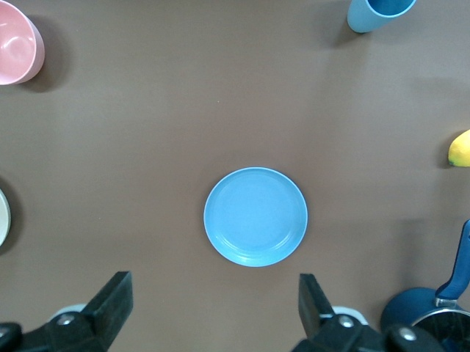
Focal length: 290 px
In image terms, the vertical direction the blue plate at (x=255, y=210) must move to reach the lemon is up.
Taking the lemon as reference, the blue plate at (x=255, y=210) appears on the left side in the photo.
